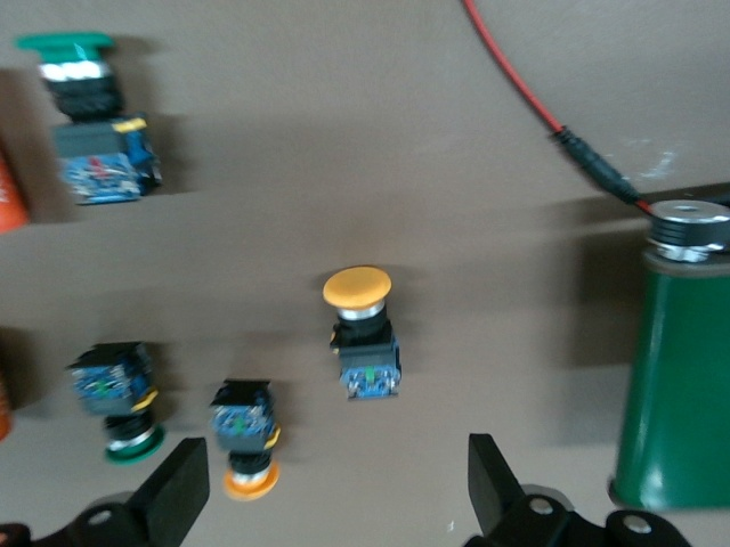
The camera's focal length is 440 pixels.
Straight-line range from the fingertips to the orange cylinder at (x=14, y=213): 8.6 inches.
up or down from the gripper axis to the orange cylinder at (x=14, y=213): Up.
